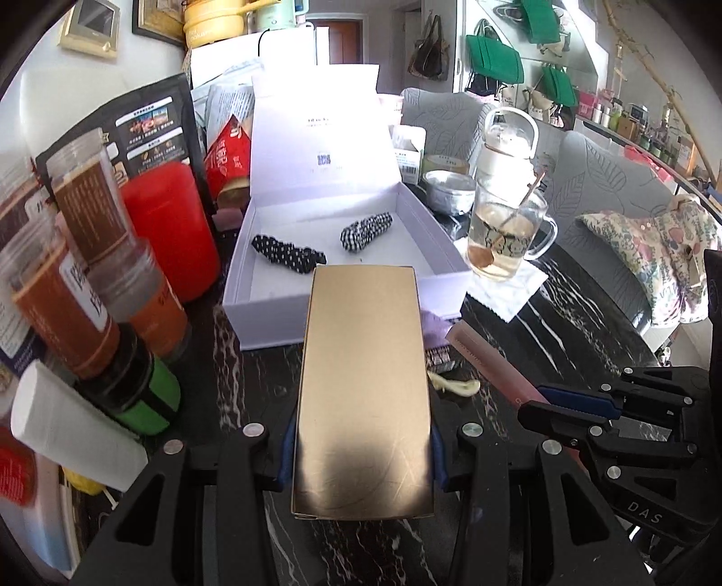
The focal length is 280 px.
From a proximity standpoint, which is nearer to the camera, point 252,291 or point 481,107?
point 252,291

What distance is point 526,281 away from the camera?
1.011ft

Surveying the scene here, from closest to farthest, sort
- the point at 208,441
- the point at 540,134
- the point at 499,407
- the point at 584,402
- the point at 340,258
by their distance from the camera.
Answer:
the point at 584,402
the point at 208,441
the point at 499,407
the point at 340,258
the point at 540,134

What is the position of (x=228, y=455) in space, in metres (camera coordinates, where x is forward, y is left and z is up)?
(0.064, 0.037, -0.042)

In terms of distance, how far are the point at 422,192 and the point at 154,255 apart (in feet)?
1.490

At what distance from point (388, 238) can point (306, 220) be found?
12.8 centimetres

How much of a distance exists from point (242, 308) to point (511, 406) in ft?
0.790

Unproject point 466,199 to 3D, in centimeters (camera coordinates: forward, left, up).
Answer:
(38.5, -16.5, 16.3)

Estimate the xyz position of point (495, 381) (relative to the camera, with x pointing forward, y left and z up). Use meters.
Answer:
(0.141, -0.078, -0.044)

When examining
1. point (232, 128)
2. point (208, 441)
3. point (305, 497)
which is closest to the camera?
point (305, 497)

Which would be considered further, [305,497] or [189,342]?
[189,342]

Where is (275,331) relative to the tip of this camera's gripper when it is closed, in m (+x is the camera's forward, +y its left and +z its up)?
(0.107, 0.075, 0.011)

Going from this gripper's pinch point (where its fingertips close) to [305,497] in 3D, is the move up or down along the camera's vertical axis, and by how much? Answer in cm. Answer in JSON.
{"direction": "down", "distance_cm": 2.4}

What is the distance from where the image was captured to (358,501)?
6.9 centimetres

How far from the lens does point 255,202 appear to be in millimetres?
357

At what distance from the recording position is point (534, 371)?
0.733ft

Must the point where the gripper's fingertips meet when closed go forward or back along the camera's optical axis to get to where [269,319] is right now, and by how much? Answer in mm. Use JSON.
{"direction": "forward", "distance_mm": 94}

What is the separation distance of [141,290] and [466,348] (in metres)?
0.249

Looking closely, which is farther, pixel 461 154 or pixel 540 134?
pixel 540 134

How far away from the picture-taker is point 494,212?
0.249m

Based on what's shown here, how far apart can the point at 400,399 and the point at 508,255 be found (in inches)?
10.02

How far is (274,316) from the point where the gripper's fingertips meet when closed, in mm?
119

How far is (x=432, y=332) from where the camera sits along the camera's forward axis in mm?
224

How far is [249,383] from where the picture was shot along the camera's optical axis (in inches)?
8.71

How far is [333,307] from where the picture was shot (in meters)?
0.107

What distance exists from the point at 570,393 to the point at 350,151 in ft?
1.323

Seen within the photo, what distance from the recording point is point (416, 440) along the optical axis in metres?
0.080
